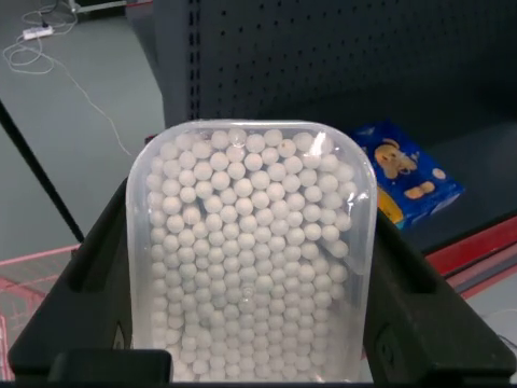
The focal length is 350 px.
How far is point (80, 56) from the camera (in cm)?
215.3
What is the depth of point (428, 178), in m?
0.425
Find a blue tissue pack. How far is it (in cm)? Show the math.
Pixel: (418, 189)
Endpoints: (354, 130), (435, 212)
Span in the image = √((435 - 354)² + (212 - 130)²) = 115 px
Actual span ≈ 14.2 cm
Depth = focal length × actual span / span in the image = 350 × 14.2 / 115 = 43.2 cm
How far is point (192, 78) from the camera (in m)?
0.463
